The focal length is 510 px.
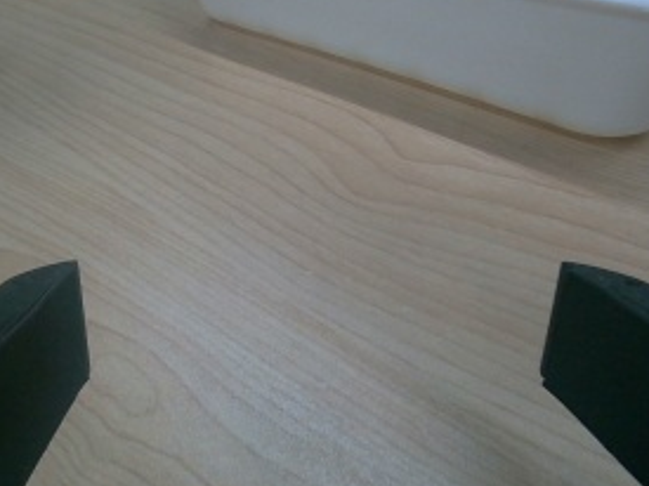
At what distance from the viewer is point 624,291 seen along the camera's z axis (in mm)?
85

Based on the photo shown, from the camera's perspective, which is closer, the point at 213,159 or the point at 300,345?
the point at 300,345

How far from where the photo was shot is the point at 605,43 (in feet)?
0.510

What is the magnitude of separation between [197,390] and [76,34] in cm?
23.2

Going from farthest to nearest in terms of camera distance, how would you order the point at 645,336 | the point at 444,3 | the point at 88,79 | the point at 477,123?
the point at 88,79 → the point at 477,123 → the point at 444,3 → the point at 645,336

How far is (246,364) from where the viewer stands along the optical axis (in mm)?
136

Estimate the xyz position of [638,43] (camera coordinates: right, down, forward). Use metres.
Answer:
(0.086, -0.055, 0.152)

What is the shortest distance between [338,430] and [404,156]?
0.335 feet

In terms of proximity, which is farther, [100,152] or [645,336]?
[100,152]

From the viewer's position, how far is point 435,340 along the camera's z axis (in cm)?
13.9

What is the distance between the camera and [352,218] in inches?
6.67

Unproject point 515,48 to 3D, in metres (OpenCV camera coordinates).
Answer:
(0.061, -0.063, 0.172)

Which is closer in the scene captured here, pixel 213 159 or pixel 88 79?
pixel 213 159

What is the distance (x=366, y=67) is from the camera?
22.7cm

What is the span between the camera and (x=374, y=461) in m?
0.119

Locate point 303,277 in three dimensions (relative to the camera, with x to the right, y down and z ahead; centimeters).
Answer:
(-0.7, 1.0, 15.4)

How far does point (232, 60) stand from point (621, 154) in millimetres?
163

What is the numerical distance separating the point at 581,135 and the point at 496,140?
0.094ft

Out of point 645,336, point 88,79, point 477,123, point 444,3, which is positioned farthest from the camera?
point 88,79

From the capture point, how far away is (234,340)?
140 mm

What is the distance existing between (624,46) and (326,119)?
98 mm

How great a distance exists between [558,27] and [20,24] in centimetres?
28.4

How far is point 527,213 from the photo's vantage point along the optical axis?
0.167 m
